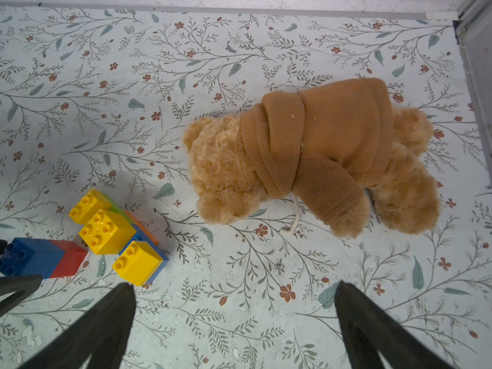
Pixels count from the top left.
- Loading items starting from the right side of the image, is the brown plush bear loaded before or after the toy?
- Before.
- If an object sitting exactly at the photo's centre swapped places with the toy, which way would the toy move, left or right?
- Right.
